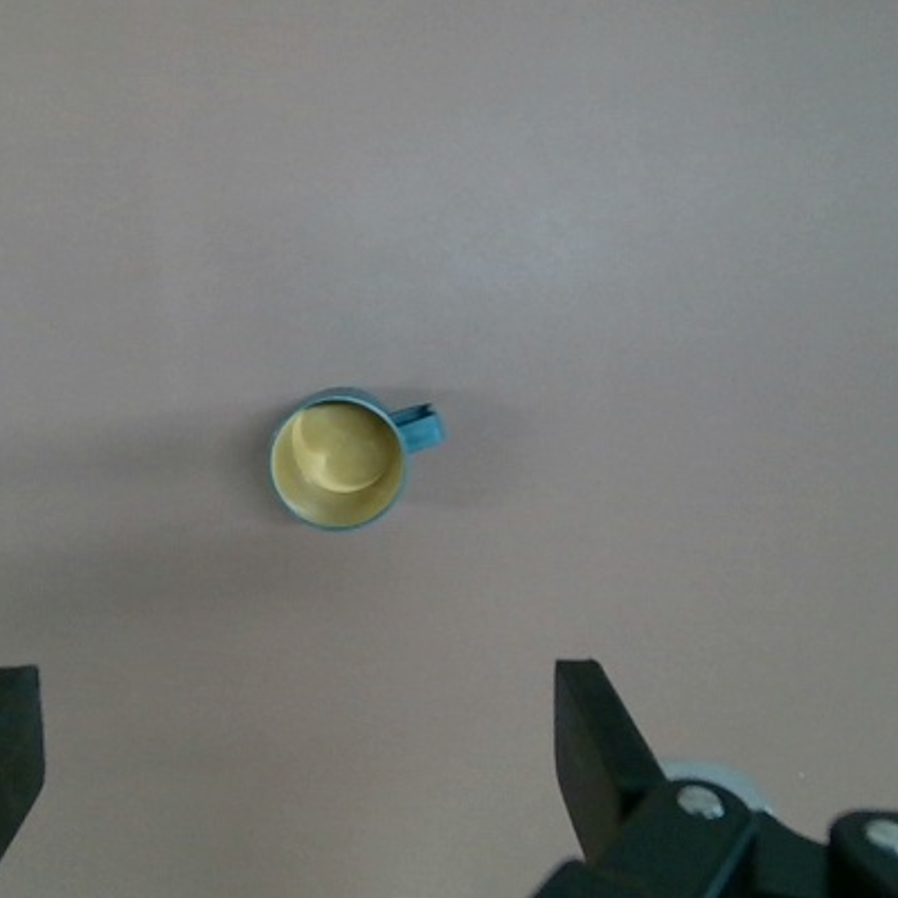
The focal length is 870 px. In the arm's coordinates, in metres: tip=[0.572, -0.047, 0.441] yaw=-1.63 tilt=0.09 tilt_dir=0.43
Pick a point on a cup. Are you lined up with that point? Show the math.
Cup: at (343, 449)
Spot straight below the gripper: (362, 427)
Error right in the picture ≈ -0.014 m
Error up in the picture ≈ -0.015 m
Picture right, in the arm's axes = (cos(yaw), sin(yaw)) = (cos(-1.63), sin(-1.63)) = (-0.059, -0.998)
Picture up, in the arm's axes = (-sin(yaw), cos(yaw)) = (0.998, -0.059)
Move = error right × picture right + error up × picture up = -0.014 × (-0.059, -0.998) + (-0.015) × (0.998, -0.059) = (-0.014, 0.015) m
Target = tip + move = (0.572, -0.047) + (-0.014, 0.015) = (0.558, -0.032) m
Length of the move = √((-0.014)² + 0.015²) = 0.021 m
Lined up (within 0.02 m)? 0.021 ≥ 0.02, so no
